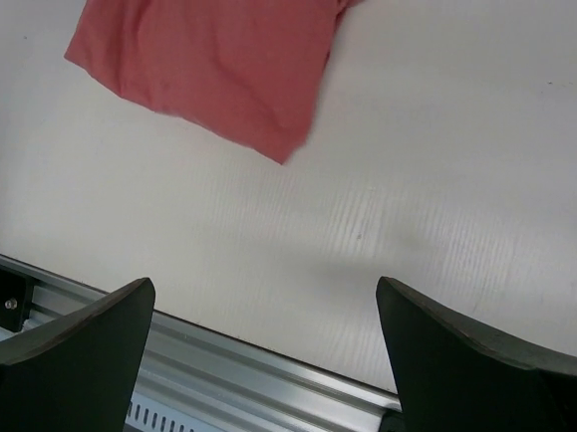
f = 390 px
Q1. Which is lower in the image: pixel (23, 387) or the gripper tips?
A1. pixel (23, 387)

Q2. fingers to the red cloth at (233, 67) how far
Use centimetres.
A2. 26.4 centimetres

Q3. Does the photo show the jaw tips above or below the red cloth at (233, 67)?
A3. below

